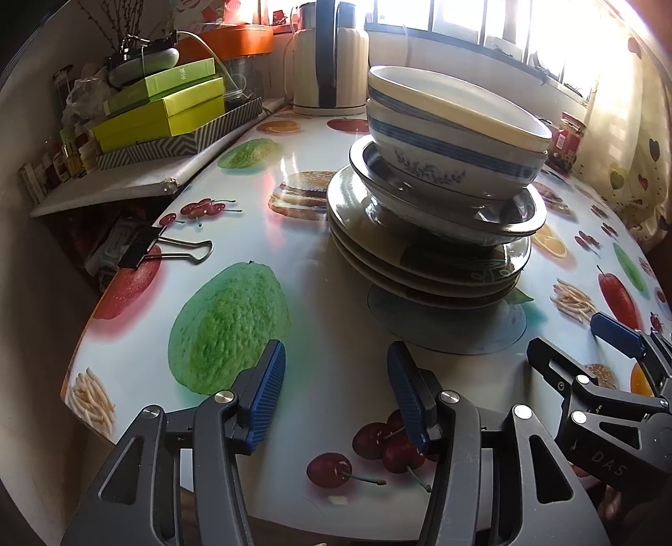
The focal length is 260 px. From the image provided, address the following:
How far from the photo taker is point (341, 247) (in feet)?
0.500

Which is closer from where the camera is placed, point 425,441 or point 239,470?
point 425,441

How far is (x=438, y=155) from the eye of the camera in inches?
3.73

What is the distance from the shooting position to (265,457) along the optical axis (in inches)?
3.68

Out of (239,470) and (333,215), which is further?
(333,215)

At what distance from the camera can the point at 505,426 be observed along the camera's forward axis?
61mm

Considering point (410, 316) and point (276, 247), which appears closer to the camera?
point (410, 316)

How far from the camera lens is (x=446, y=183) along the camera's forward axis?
106mm

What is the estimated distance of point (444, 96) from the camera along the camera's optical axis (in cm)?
13.8

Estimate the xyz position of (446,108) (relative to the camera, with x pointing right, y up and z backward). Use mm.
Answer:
(44, 68, -78)

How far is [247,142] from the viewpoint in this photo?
0.306m

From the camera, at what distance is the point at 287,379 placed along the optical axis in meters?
0.119

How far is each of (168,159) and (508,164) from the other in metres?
0.423

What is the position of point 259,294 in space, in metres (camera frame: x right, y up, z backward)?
(-0.045, -0.008, -0.151)

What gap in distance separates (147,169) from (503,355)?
48.1 centimetres

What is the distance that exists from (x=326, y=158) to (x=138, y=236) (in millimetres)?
214

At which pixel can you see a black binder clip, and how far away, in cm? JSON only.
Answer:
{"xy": [147, 248], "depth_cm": 17.7}

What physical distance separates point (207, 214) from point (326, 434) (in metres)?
0.196

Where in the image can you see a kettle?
[332,55]

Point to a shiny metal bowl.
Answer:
(513,219)
